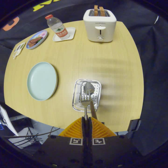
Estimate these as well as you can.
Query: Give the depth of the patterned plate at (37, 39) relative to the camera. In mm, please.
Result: 363mm
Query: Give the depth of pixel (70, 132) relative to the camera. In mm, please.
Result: 81mm
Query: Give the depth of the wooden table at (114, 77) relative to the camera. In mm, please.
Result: 300mm
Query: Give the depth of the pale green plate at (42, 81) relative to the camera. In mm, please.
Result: 348mm
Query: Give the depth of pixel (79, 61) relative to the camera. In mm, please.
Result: 332mm
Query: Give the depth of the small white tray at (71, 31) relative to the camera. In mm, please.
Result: 354mm
